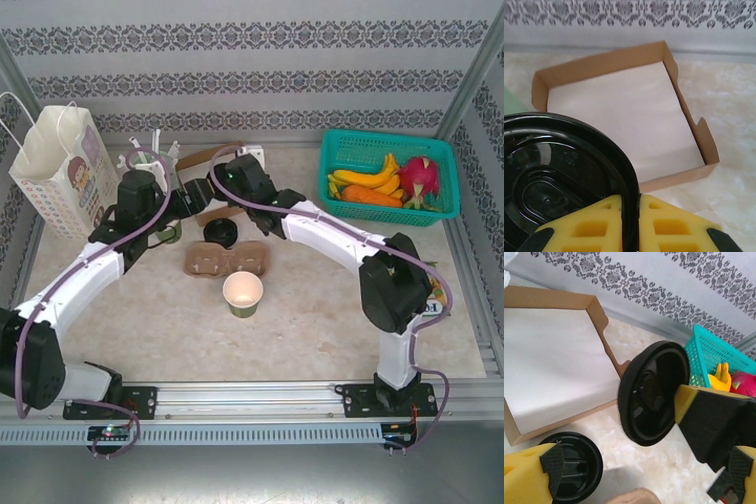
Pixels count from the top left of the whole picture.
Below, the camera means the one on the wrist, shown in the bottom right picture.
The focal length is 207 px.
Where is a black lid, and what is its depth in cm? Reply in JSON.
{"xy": [645, 391], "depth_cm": 18.8}
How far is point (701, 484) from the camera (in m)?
0.43
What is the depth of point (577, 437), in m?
0.28
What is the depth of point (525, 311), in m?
0.33
